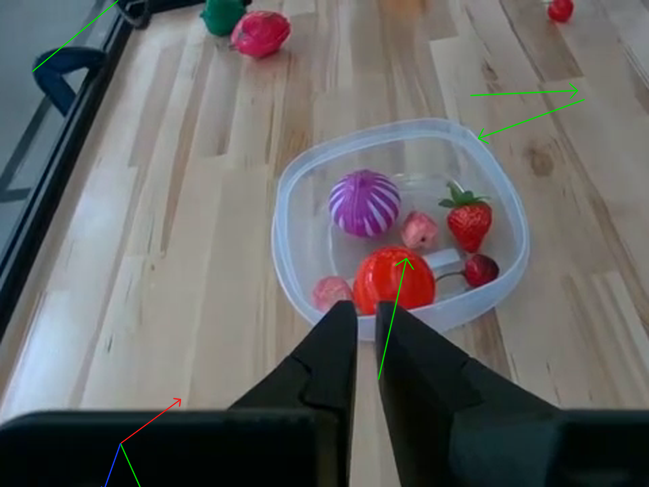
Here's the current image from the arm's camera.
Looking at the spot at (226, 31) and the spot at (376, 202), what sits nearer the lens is the spot at (376, 202).
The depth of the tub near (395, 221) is three hundred sixty-two millimetres.
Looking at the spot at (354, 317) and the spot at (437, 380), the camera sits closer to the spot at (437, 380).
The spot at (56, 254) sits four hundred twenty-three millimetres from the camera.
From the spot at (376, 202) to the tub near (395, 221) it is thirty-six millimetres.
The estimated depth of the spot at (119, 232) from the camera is four hundred twenty-four millimetres.
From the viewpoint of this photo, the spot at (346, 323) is ninety millimetres away.
